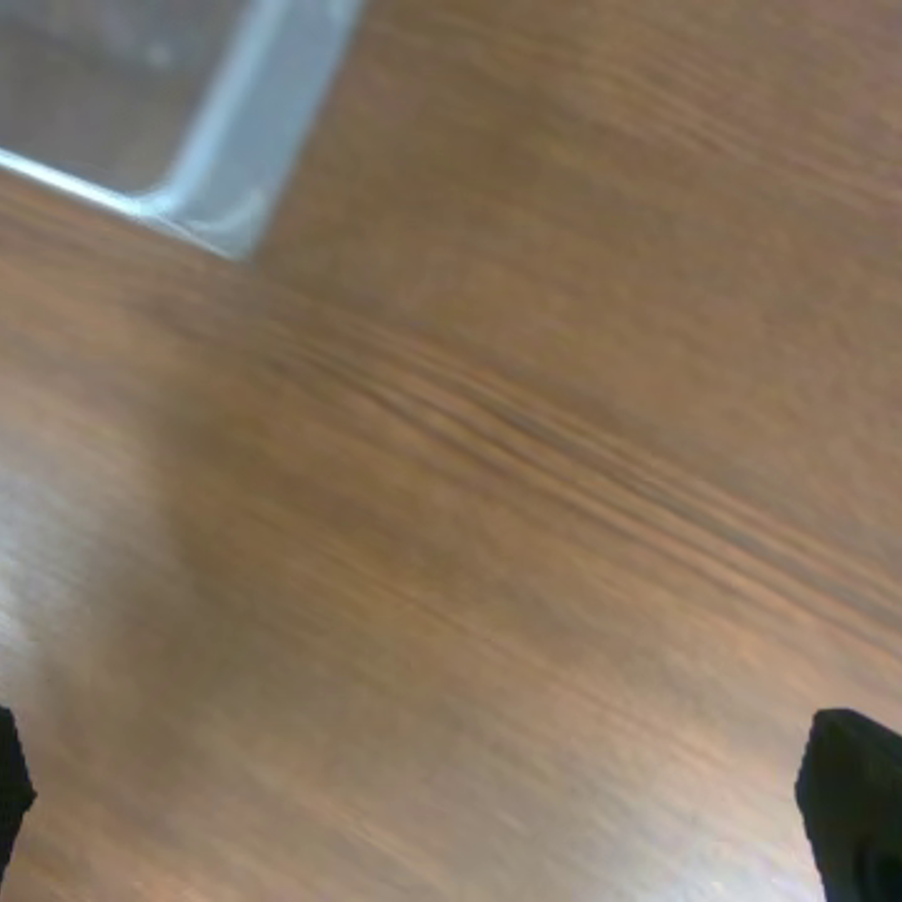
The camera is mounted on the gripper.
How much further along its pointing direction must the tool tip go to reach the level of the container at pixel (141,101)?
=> 366 millimeters
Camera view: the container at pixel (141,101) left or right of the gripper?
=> left
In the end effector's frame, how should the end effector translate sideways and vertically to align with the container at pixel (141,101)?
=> left: 133 millimeters / up: 61 millimeters
